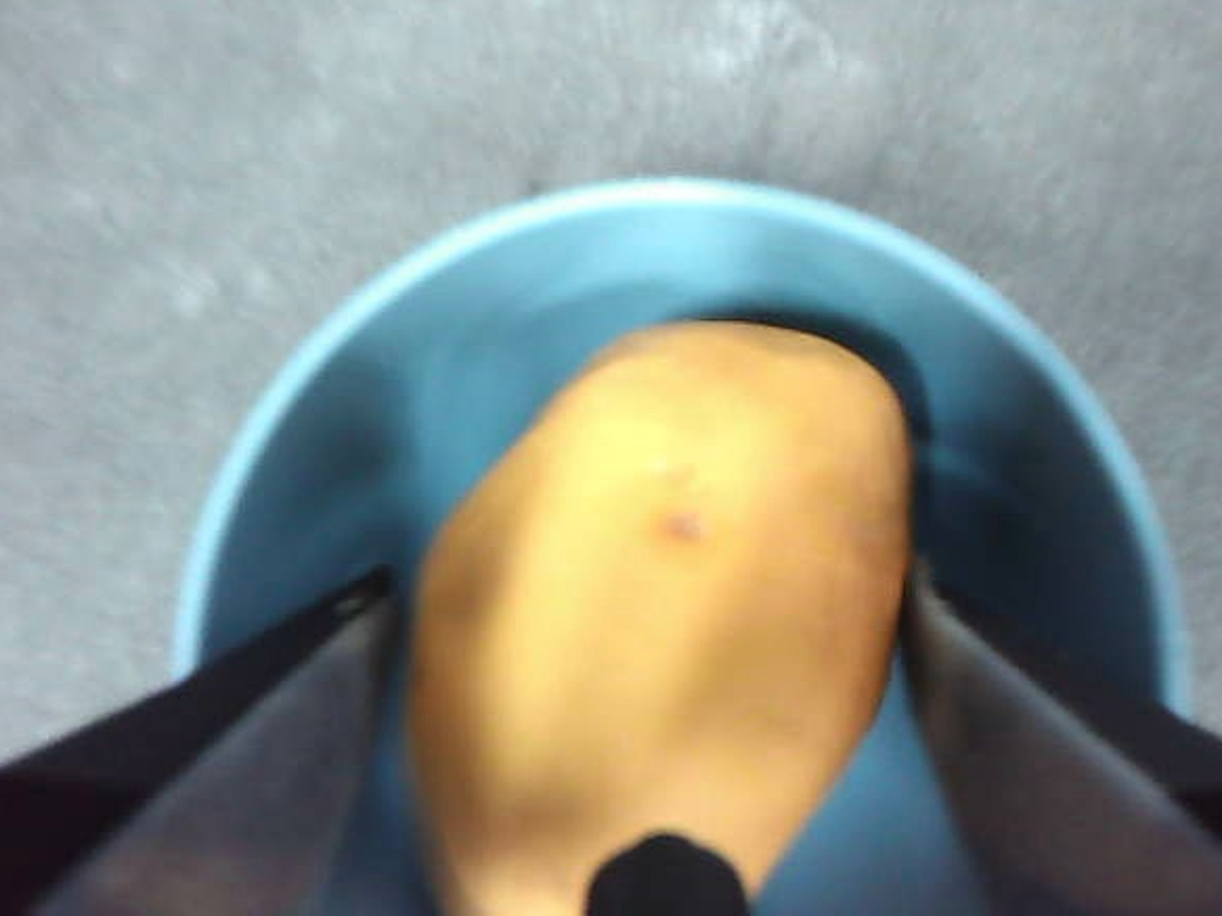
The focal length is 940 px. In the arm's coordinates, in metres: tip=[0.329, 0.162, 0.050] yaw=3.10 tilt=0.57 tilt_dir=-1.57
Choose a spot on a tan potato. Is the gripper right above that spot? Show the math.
Tan potato: pixel (675, 541)
Where the gripper would land: (649, 592)
Gap right in the picture ≈ 0.004 m
Gap up in the picture ≈ 0.005 m
Picture right, in the arm's axes = (cos(yaw), sin(yaw)) = (cos(3.10), sin(3.10)) = (-0.999, 0.042)
Picture up, in the arm's axes = (-sin(yaw), cos(yaw)) = (-0.042, -0.999)
Move = gap right × picture right + gap up × picture up = 0.004 × (-0.999, 0.042) + 0.005 × (-0.042, -0.999) = (-0.004, -0.005) m
New position = tip + move = (0.329, 0.162) + (-0.004, -0.005) = (0.325, 0.157) m
Distance to move = √((-0.004)² + (-0.005)²) = 0.006 m
Lined up (within 0.02 m)? 0.006 < 0.02, so yes
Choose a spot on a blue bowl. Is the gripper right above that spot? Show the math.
Blue bowl: pixel (594, 267)
Where the gripper would land: (649, 592)
Gap right in the picture ≈ -0.009 m
Gap up in the picture ≈ 0.047 m
Picture right, in the arm's axes = (cos(yaw), sin(yaw)) = (cos(3.10), sin(3.10)) = (-0.999, 0.042)
Picture up, in the arm's axes = (-sin(yaw), cos(yaw)) = (-0.042, -0.999)
Move = gap right × picture right + gap up × picture up = -0.009 × (-0.999, 0.042) + 0.047 × (-0.042, -0.999) = (0.007, -0.047) m
New position = tip + move = (0.329, 0.162) + (0.007, -0.047) = (0.336, 0.115) m
Distance to move = √(0.007² + (-0.047)²) = 0.048 m
Lined up (within 0.02 m)? 0.048 ≥ 0.02, so no
